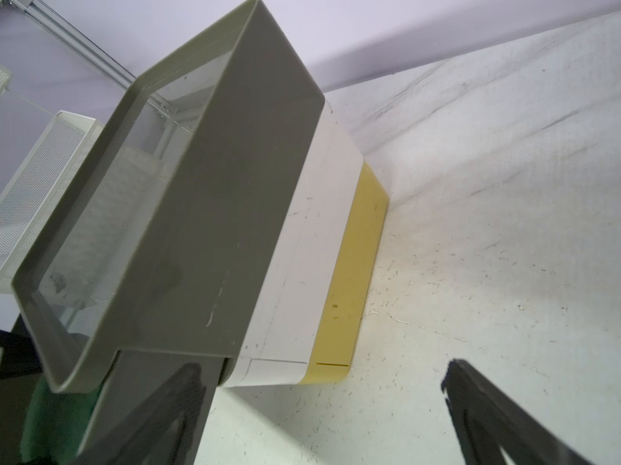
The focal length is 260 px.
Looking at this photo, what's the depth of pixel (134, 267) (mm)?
106 millimeters.
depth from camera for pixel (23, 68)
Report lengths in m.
0.549 meters.
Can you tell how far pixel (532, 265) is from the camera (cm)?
20.3 centimeters.
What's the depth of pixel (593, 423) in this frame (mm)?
158 millimeters.
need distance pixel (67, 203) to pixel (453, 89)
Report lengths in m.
0.417 meters.
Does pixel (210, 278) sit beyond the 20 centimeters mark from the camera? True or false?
False.
